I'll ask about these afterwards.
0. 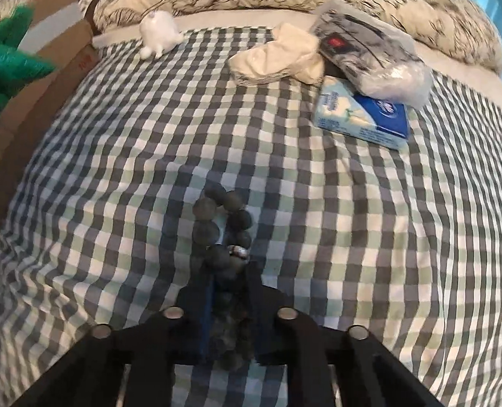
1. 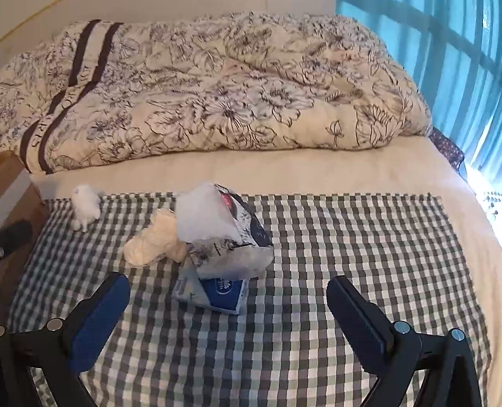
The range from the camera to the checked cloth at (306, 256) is 275 millimetres.
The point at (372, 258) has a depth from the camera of 270 millimetres.
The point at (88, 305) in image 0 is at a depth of 108 millimetres.
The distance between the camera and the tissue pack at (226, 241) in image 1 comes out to 218 millimetres.
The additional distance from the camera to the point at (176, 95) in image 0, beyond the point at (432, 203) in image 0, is 56 millimetres.
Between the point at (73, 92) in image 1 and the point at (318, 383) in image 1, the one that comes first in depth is the point at (318, 383) in image 1.
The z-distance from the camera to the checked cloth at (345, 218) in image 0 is 135 millimetres.
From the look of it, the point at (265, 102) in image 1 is 418 millimetres from the camera.
